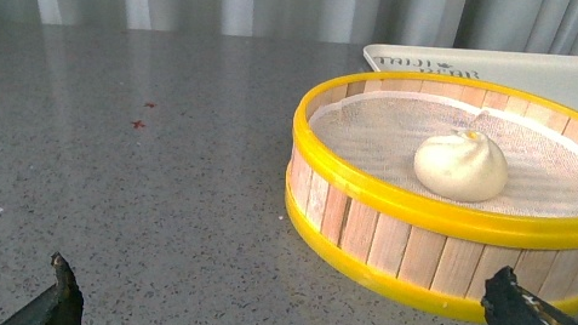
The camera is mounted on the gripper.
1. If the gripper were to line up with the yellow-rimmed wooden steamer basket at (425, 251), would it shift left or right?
From what I can see, right.
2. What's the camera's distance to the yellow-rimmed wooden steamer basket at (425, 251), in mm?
Depth: 254 mm.
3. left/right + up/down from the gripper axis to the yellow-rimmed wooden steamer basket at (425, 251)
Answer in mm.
Shift 90 mm to the right and 87 mm down.
